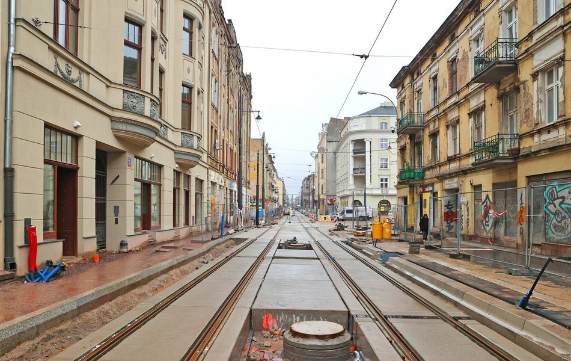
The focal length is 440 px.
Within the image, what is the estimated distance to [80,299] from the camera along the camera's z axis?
6.67m

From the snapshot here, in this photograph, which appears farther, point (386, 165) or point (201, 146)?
point (386, 165)

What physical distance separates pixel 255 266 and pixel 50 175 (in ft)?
20.2

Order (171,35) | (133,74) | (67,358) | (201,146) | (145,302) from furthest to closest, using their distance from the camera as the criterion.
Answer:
(201,146) > (171,35) > (133,74) > (145,302) > (67,358)

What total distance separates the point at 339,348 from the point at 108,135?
10.8 m

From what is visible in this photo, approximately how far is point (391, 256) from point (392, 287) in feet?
19.5

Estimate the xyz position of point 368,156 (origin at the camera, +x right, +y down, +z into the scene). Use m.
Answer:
(11.76, -3.38, 62.16)

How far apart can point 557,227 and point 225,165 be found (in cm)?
2966

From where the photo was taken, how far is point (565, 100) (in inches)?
558

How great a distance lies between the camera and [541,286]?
920 centimetres

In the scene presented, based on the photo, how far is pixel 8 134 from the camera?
8.49m

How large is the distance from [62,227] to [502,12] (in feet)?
60.8

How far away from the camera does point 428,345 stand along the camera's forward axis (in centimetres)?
582

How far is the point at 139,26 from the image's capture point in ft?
51.5

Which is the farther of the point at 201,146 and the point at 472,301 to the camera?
the point at 201,146

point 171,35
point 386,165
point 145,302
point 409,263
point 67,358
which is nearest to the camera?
point 67,358

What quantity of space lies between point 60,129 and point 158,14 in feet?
29.5

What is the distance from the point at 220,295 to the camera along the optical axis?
8.69m

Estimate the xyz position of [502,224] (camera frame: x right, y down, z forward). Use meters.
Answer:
(5.94, 1.20, 11.98)

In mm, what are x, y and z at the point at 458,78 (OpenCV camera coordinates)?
(9339, -5506, 23609)

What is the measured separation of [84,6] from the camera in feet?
39.6

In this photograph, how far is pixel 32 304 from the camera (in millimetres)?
6586

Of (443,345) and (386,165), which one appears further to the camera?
(386,165)
